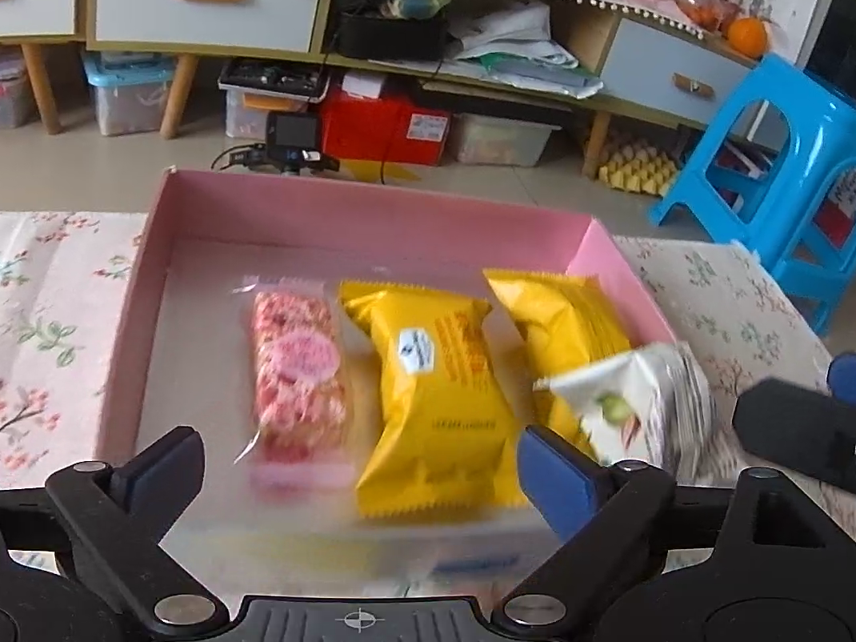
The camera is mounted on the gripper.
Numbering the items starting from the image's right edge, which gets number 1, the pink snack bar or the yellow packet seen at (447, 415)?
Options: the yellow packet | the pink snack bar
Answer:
the yellow packet
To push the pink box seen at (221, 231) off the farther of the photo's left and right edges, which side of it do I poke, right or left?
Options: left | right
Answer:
left
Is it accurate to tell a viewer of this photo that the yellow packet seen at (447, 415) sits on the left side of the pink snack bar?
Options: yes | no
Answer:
no
